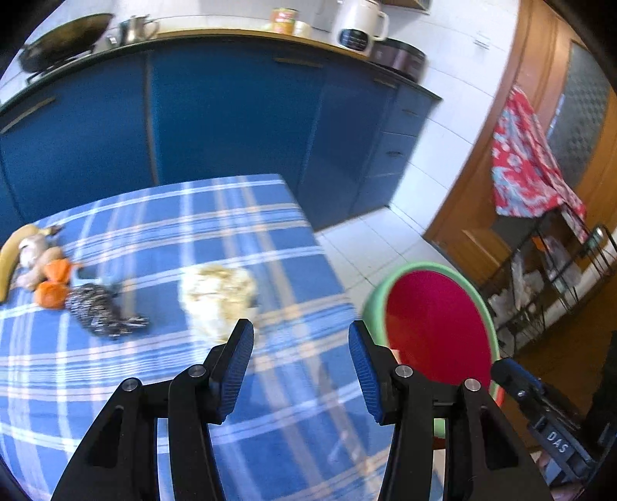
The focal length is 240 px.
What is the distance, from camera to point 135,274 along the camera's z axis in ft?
0.653

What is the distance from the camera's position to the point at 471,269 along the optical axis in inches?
43.64

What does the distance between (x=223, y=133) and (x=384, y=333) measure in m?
0.550

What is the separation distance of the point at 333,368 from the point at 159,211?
0.273 m

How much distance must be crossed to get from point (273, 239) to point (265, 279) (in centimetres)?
5.8

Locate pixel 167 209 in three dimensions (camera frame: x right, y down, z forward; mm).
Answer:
(-176, -70, 269)

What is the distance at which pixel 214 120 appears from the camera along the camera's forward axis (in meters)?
0.456

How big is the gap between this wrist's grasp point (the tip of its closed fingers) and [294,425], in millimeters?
87

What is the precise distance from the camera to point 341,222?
1204 mm

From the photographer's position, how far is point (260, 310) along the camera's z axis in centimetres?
20.6

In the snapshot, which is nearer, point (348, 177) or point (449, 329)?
point (449, 329)

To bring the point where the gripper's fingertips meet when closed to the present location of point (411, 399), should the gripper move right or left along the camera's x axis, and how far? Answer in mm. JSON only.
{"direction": "right", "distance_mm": 34}

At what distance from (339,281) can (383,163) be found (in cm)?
100.1

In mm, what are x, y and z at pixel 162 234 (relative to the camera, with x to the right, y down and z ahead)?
(-163, -33, 239)

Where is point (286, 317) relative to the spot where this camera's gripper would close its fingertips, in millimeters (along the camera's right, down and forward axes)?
(-14, 13, 77)

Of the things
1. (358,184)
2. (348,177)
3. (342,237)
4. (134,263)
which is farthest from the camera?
(342,237)

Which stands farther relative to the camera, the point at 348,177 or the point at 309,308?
the point at 348,177

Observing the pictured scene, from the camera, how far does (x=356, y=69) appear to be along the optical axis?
54.3cm

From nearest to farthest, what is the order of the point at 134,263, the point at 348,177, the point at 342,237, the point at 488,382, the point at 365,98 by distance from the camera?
the point at 134,263
the point at 488,382
the point at 365,98
the point at 348,177
the point at 342,237

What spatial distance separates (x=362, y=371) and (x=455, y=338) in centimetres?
36.4

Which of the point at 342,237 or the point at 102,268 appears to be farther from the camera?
the point at 342,237

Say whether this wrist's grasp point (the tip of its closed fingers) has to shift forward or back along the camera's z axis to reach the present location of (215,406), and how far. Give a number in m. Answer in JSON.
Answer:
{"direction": "back", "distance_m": 0.067}

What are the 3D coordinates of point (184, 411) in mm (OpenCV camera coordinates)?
(-36, 44, 55)

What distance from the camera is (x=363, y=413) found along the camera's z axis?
160 mm

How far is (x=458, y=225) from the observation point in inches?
42.87

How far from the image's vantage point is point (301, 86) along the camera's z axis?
1.677 ft

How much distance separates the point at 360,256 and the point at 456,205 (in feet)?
2.030
